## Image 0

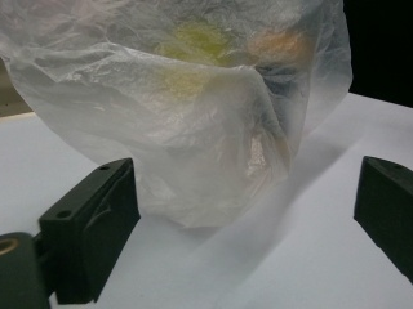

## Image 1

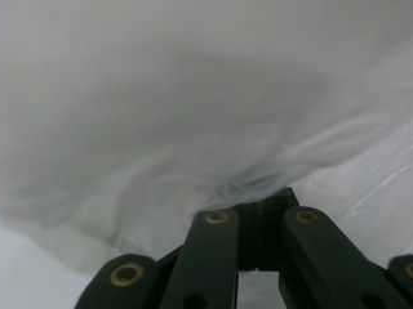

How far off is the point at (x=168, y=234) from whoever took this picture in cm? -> 13.9
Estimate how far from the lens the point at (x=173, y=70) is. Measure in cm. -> 15.0
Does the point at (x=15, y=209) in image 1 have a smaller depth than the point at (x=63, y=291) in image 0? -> nope
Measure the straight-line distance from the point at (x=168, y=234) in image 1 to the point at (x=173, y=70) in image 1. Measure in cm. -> 8.6
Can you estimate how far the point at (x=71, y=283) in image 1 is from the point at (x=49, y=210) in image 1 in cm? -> 3.9
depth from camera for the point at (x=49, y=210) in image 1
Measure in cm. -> 15.0
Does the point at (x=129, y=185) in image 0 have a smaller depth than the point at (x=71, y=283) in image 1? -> yep
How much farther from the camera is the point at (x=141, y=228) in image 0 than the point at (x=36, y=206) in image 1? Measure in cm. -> 8.7
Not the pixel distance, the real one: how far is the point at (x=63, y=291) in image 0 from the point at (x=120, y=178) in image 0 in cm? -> 3.1
